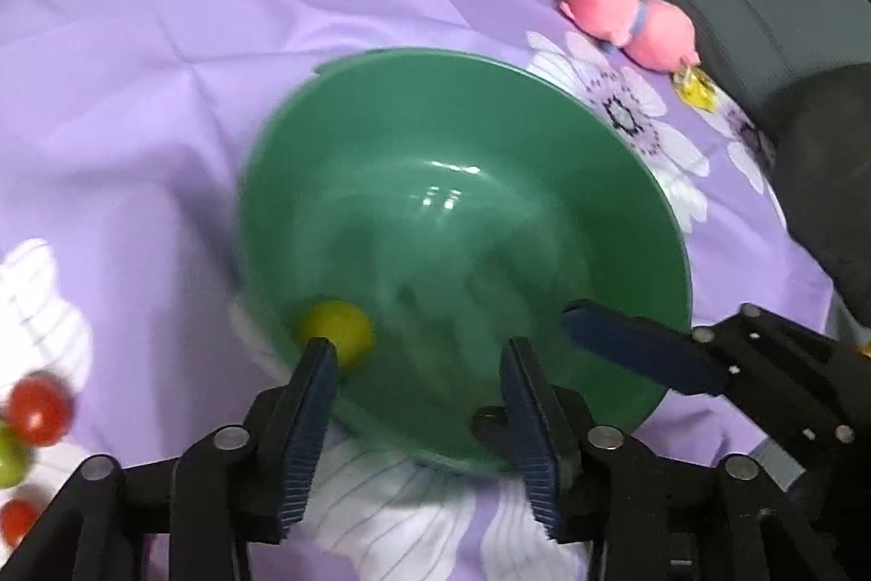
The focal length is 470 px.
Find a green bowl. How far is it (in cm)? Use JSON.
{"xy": [466, 177], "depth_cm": 28.5}
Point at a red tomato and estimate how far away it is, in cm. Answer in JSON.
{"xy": [39, 408], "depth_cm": 13.9}
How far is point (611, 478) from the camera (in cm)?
6.5
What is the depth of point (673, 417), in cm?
24.8
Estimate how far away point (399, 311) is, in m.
0.238
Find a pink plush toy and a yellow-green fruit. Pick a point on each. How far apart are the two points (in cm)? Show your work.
Pink plush toy: pixel (630, 24), depth ≈ 47.2 cm
Yellow-green fruit: pixel (344, 329), depth ≈ 19.8 cm
Offset across the image ≈ 38.7 cm
Depth offset = 47.2 − 19.8 = 27.4 cm
Total distance = √(offset across the image² + depth offset²) = √(38.7² + 27.4²) = 47.4 cm
